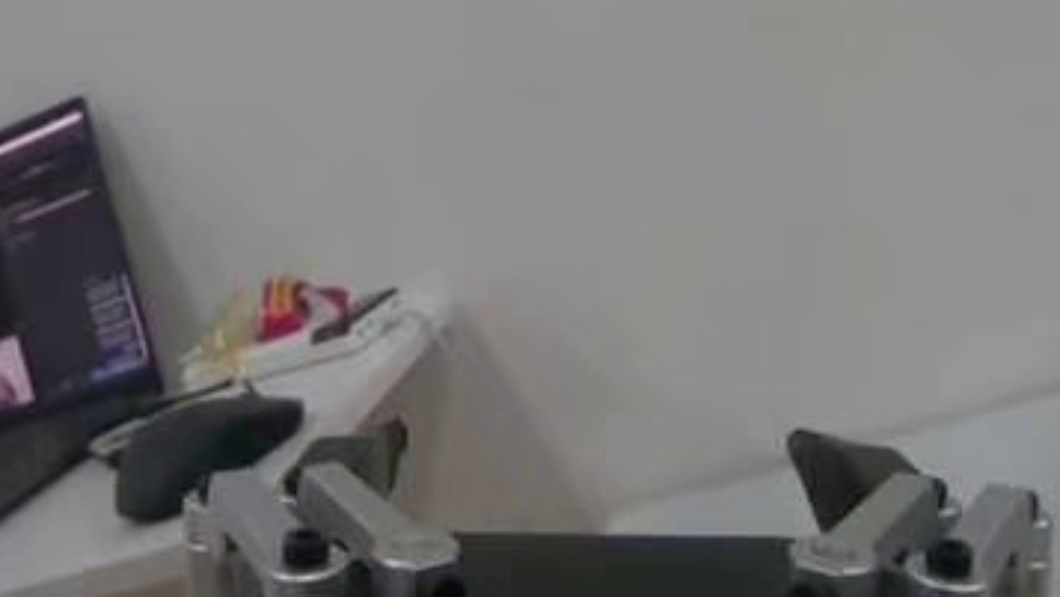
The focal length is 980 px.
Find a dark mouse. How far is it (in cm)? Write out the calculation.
Pixel: (212, 435)
Edge pixels: (117, 497), (269, 398)
Size in pixels = √((269 − 117)² + (497 − 398)²) = 181 px
Real size ≈ 9.0 cm
Distance from the camera = focal length × real size / size in pixels = 980 × 9.0 / 181 = 48.7 cm
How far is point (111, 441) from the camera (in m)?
0.66
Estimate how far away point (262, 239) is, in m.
0.78
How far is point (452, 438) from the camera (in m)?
0.79
